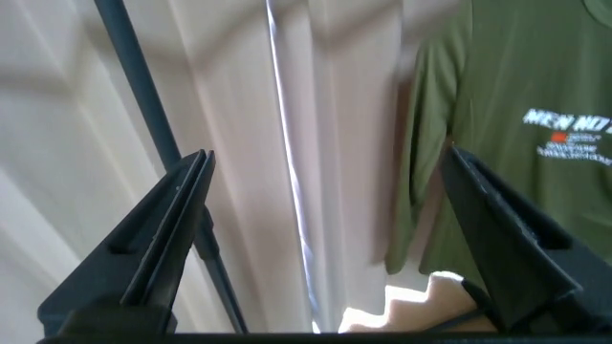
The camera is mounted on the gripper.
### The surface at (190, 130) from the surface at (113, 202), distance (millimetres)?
176 millimetres

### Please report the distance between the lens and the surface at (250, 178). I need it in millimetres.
547 millimetres

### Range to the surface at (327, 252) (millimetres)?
679 millimetres

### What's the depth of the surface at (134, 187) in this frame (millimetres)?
499 millimetres

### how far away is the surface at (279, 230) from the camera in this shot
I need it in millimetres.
622 millimetres

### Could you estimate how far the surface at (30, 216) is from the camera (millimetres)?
434 millimetres

